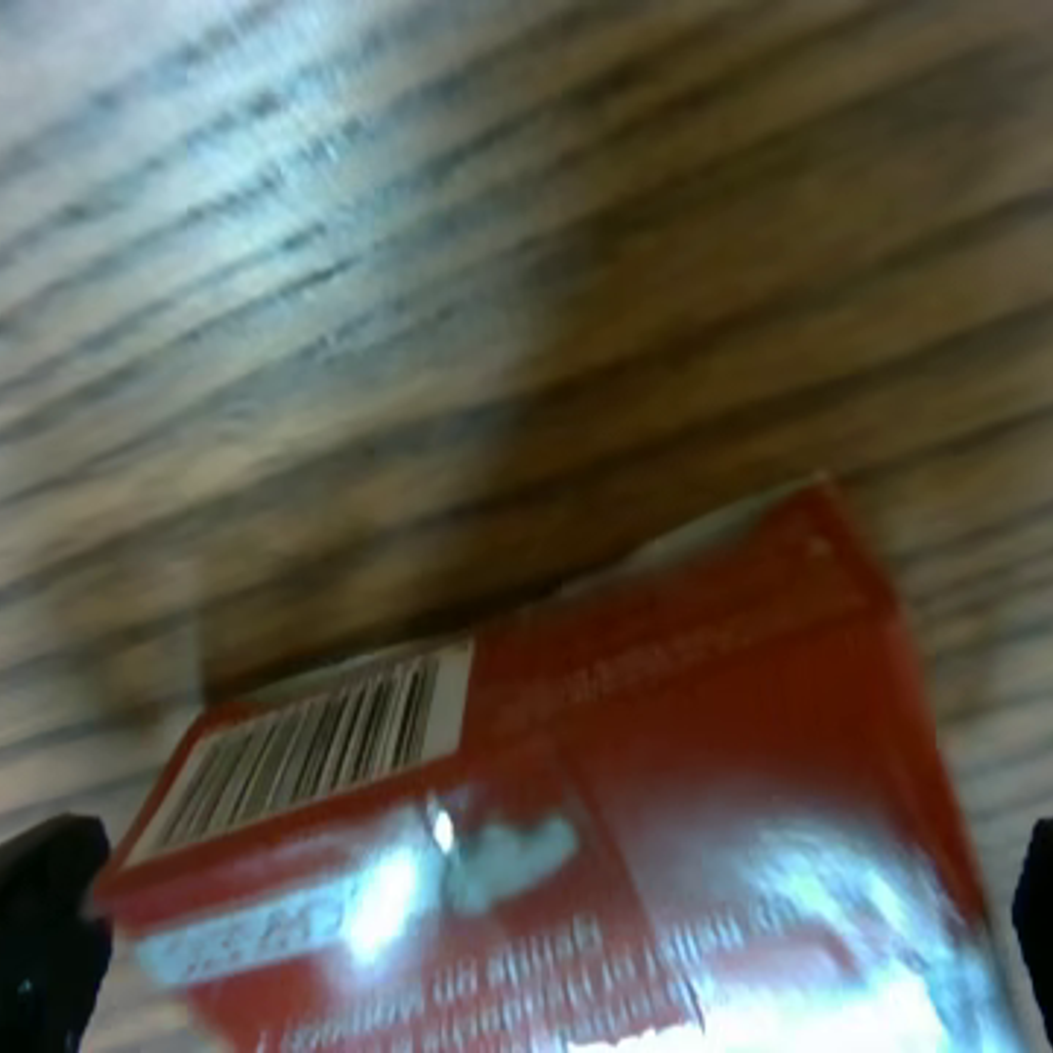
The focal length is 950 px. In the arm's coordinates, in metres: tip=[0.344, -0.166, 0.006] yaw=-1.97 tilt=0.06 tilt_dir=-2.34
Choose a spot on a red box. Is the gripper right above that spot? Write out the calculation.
Red box: at (583, 832)
Spot straight below the gripper: (551, 870)
Gap right in the picture ≈ 0.002 m
Gap up in the picture ≈ 0.017 m
Picture right, in the arm's axes = (cos(yaw), sin(yaw)) = (cos(-1.97), sin(-1.97)) = (-0.389, -0.921)
Picture up, in the arm's axes = (-sin(yaw), cos(yaw)) = (0.921, -0.389)
Move = gap right × picture right + gap up × picture up = 0.002 × (-0.389, -0.921) + 0.017 × (0.921, -0.389) = (0.015, -0.008) m
New position = tip + move = (0.344, -0.166) + (0.015, -0.008) = (0.359, -0.174) m
Length of the move = √(0.015² + (-0.008)²) = 0.017 m
Lined up (within 0.02 m)? 0.017 < 0.02, so yes
